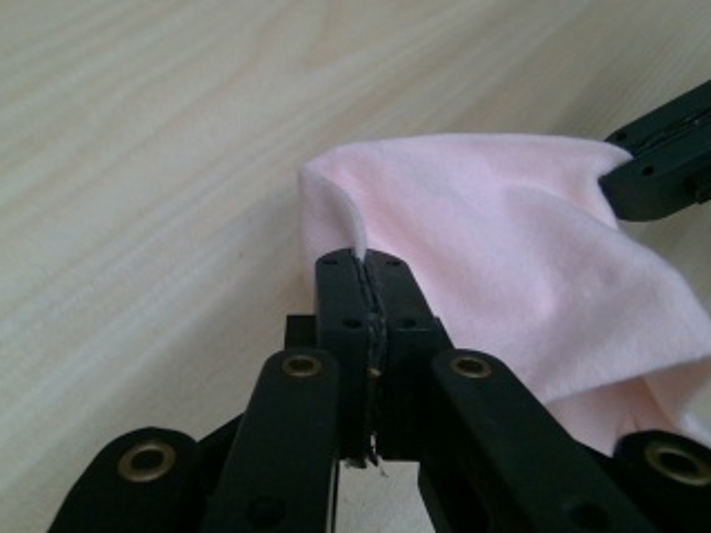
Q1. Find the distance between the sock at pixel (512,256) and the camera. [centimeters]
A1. Approximately 11.3 centimeters.

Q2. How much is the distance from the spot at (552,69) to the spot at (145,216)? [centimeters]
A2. Approximately 18.0 centimeters.

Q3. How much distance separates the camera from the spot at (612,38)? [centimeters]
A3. Approximately 23.6 centimeters.

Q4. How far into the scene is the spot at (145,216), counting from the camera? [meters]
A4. Approximately 0.142 meters.

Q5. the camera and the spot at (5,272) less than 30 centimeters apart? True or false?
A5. True.

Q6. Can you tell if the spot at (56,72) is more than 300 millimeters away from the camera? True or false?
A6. False.

